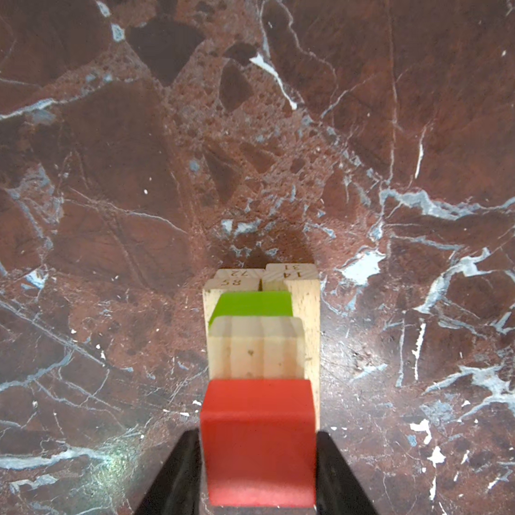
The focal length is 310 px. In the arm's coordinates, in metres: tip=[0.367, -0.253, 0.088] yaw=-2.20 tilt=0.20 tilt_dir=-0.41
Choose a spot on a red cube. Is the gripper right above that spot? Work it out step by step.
Red cube: pixel (258, 449)
Spot straight below the gripper: (257, 454)
Gap right in the picture ≈ 0.000 m
Gap up in the picture ≈ 0.011 m
Picture right, in the arm's axes = (cos(yaw), sin(yaw)) = (cos(-2.20), sin(-2.20)) = (-0.589, -0.808)
Picture up, in the arm's axes = (-sin(yaw), cos(yaw)) = (0.808, -0.589)
Move = gap right × picture right + gap up × picture up = 0.000 × (-0.589, -0.808) + 0.011 × (0.808, -0.589) = (0.009, -0.006) m
New position = tip + move = (0.367, -0.253) + (0.009, -0.006) = (0.376, -0.259) m
Distance to move = √(0.009² + (-0.006)²) = 0.011 m
Lined up (within 0.02 m)? 0.011 < 0.02, so yes
